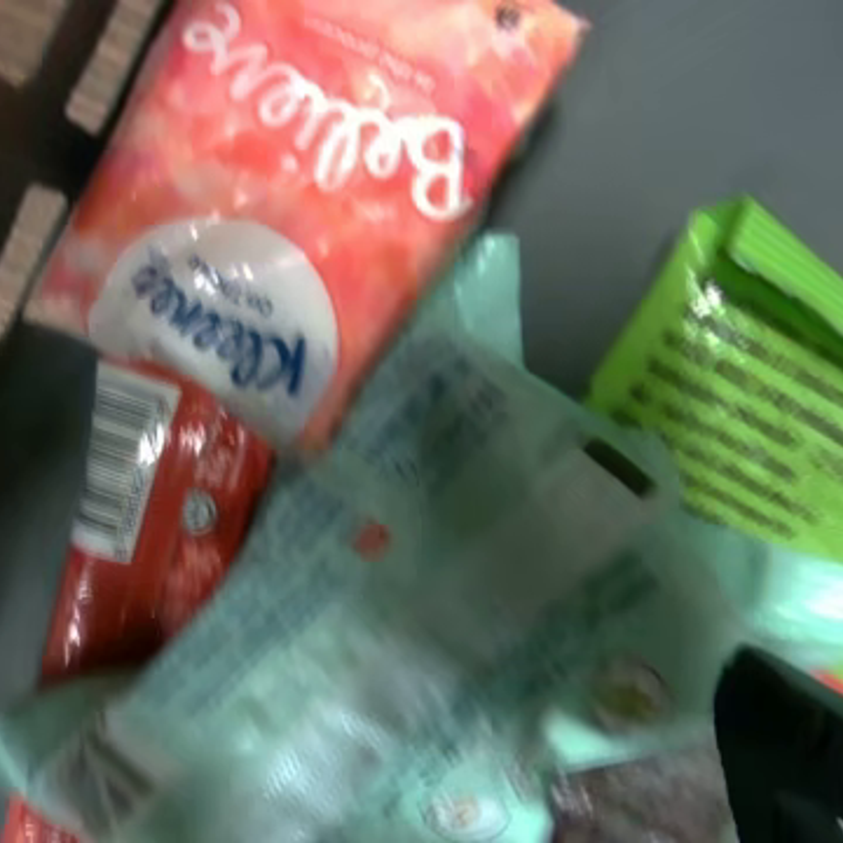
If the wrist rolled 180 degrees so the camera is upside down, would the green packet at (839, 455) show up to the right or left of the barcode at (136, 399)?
left
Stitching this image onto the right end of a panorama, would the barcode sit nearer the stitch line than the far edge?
yes
